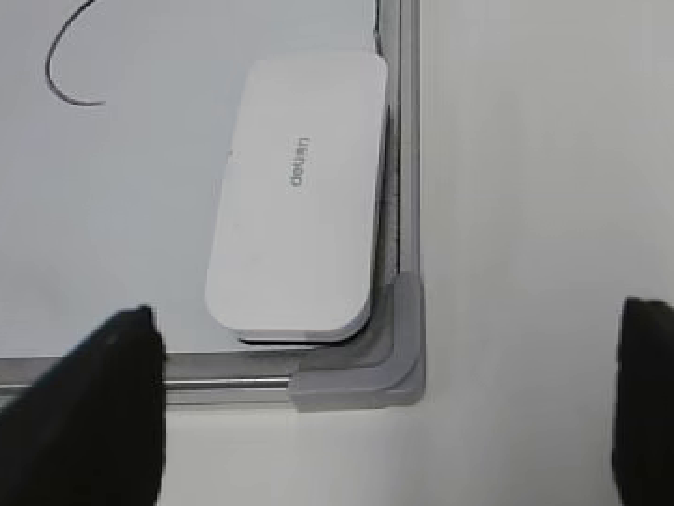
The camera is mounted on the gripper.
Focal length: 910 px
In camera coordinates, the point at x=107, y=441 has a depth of 10.2cm.
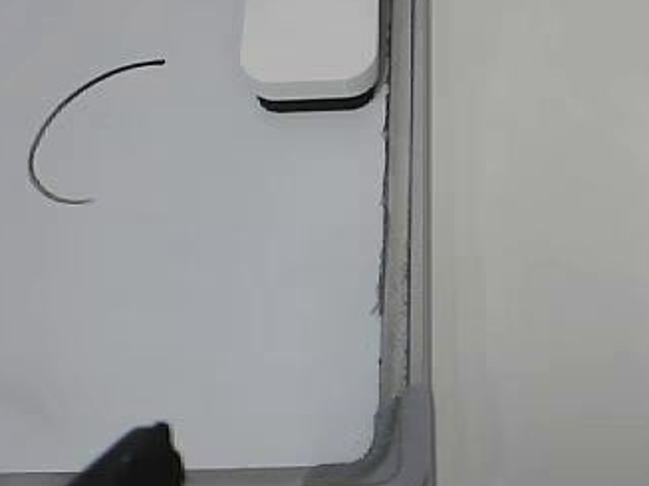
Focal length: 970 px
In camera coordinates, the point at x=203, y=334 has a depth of 39.1cm.
